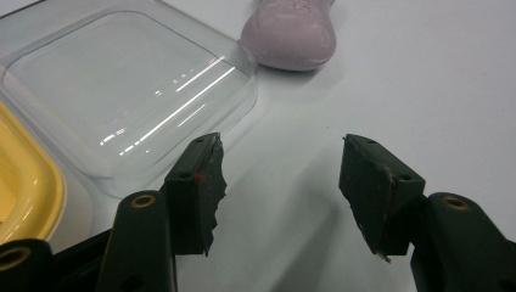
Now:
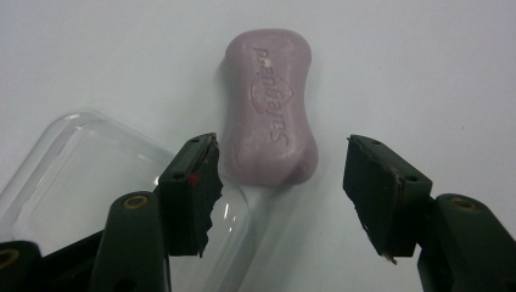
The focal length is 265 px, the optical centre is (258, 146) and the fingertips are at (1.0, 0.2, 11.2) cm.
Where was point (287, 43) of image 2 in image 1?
out of view
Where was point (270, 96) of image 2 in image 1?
out of view
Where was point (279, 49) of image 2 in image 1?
out of view
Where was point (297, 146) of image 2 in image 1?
[318, 18]
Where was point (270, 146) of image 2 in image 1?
[293, 11]
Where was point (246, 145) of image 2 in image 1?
[269, 7]
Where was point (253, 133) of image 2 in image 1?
[278, 1]
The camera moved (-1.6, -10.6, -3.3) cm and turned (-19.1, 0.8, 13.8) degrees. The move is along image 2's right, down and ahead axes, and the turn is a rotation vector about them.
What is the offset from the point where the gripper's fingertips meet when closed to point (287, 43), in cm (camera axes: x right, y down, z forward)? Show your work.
Same point in image 1: out of view, so can't triangulate
Depth ≈ 14.5 cm
Right of the camera = (x - centre x) × depth / focal length = (287 - 258) × 14.5 / 265 = 1.6 cm
Down from the camera = (y - centre y) × depth / focal length = (43 - 146) × 14.5 / 265 = -5.6 cm
Offset = (right, down, depth) - fingertips = (1.6, -5.6, 14.5) - (1.0, 0.2, 11.2) = (0.6, -5.8, 3.3) cm
Would closing now pinch that exact spot? no
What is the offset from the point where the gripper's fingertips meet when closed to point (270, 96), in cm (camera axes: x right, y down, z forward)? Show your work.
Same point in image 1: out of view, so can't triangulate
Depth ≈ 13.6 cm
Right of the camera = (x - centre x) × depth / focal length = (270 - 258) × 13.6 / 265 = 0.6 cm
Down from the camera = (y - centre y) × depth / focal length = (96 - 146) × 13.6 / 265 = -2.6 cm
Offset = (right, down, depth) - fingertips = (0.6, -2.6, 13.6) - (1.0, 0.2, 11.2) = (-0.4, -2.8, 2.4) cm
Would closing now pinch that exact spot? no
